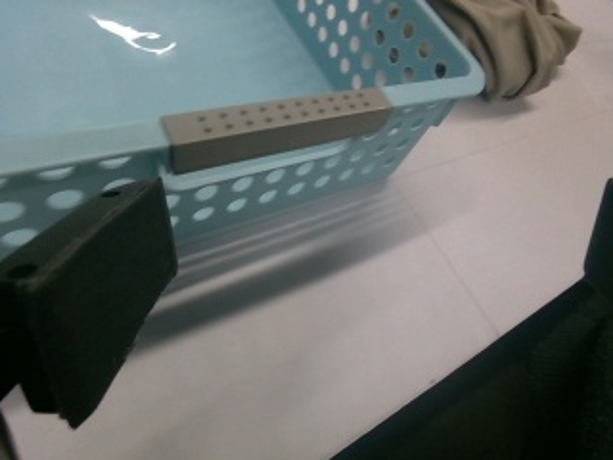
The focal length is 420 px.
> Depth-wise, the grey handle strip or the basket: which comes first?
grey handle strip
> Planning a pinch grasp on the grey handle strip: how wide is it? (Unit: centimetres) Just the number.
1.5
